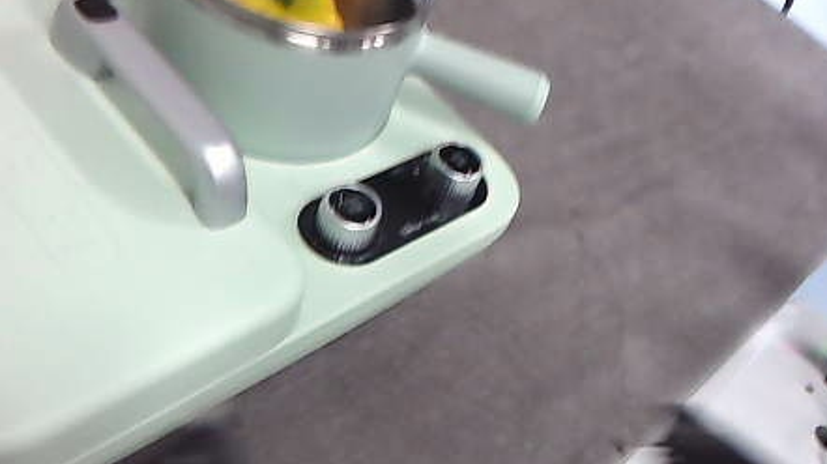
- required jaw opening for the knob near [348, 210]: 1.3in
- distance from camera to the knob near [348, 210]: 17.9in
